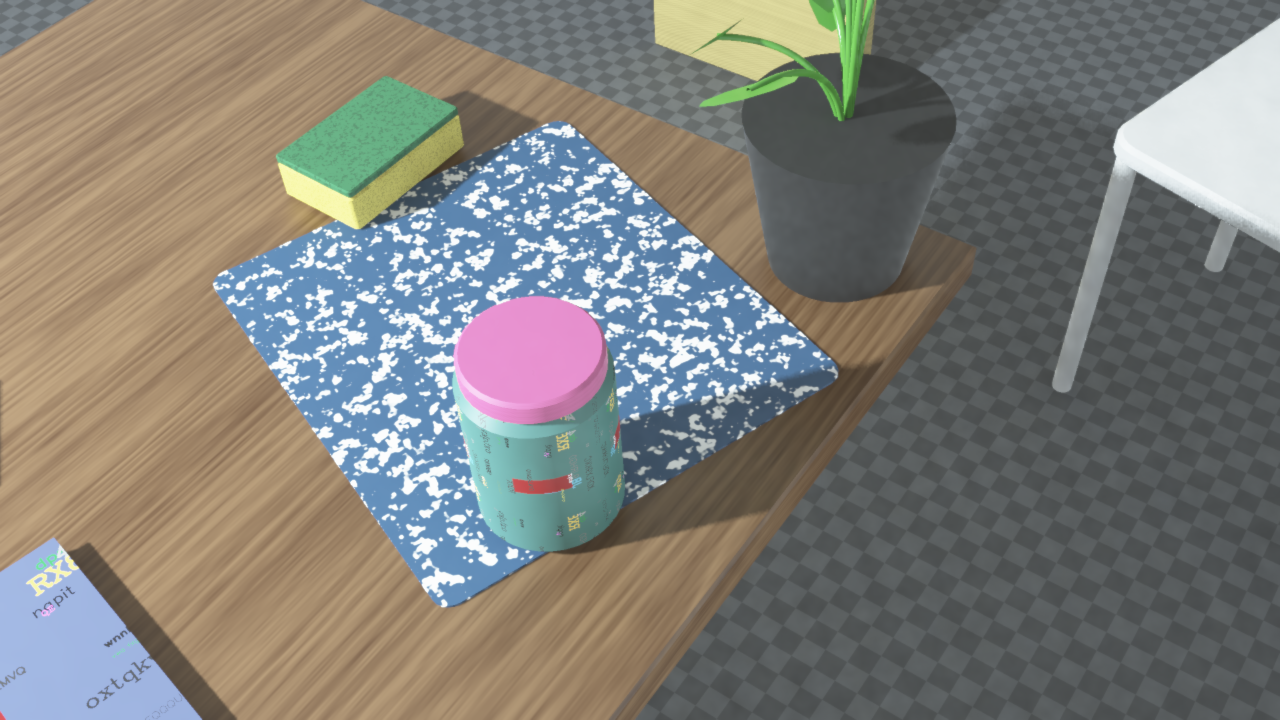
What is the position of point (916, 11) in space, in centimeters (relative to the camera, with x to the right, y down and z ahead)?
(54.9, -69.2, 263.0)

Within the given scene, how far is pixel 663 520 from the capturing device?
28.79 inches

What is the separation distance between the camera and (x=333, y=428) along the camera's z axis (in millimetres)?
784

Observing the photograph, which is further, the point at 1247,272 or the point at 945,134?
the point at 1247,272

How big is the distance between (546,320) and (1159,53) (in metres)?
2.18

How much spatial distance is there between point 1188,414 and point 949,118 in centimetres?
131.4

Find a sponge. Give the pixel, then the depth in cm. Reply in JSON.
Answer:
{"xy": [370, 151], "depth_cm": 90.2}

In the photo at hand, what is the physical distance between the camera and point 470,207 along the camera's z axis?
2.991 ft

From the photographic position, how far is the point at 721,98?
27.62 inches

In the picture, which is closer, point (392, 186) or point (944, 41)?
point (392, 186)

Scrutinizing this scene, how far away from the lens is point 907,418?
6.350 feet

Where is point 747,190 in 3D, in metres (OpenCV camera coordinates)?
(0.074, -0.117, 0.914)

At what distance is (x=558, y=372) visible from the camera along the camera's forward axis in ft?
2.10

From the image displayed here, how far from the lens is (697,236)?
885 millimetres

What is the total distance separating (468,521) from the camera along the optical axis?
0.73 metres

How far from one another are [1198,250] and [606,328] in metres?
1.61

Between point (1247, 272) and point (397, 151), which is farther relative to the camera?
point (1247, 272)

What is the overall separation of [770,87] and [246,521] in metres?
0.38
